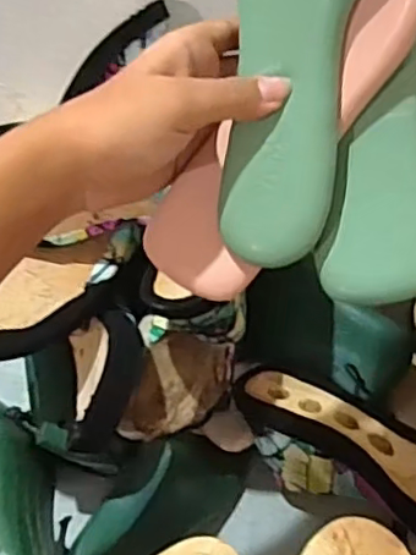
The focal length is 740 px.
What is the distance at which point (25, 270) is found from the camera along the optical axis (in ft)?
1.66

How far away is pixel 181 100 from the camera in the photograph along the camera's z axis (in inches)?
11.72

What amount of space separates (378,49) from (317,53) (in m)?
0.03

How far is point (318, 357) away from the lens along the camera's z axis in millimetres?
622

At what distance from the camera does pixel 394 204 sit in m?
0.33

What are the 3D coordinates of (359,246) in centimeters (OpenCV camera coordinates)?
(6.8, -1.4, 32.9)

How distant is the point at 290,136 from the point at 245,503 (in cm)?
38.8

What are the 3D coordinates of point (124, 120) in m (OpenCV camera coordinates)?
(-0.034, -0.064, 0.297)

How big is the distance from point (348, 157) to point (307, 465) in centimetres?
30.4

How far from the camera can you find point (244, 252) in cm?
33.3

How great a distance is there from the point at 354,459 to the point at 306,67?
31.9 centimetres

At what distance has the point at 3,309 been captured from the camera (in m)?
0.50

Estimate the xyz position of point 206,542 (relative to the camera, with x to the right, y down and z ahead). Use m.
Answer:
(0.000, 0.141, 0.397)

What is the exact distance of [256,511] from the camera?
610 mm

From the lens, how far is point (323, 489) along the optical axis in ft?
1.88

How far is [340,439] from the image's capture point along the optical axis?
0.54 metres
